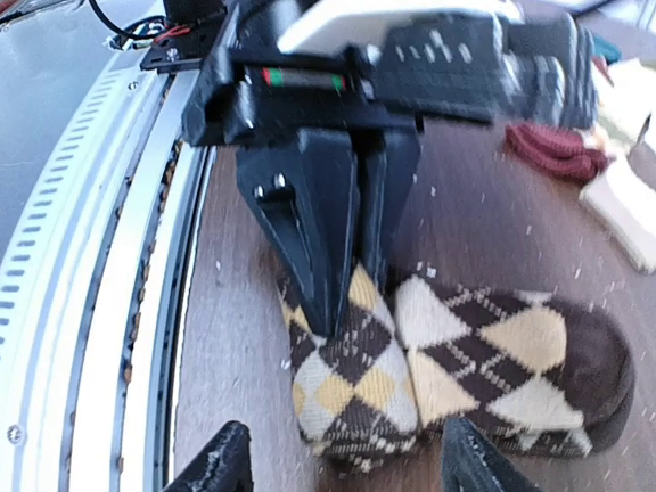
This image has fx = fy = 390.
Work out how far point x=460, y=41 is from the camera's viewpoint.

69 mm

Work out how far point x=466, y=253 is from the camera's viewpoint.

200 mm

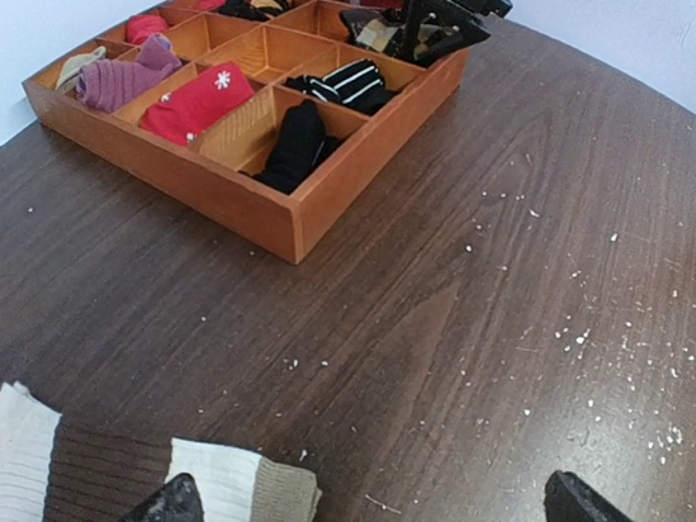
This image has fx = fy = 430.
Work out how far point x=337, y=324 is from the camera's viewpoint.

228 mm

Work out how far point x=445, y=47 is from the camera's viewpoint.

312 mm

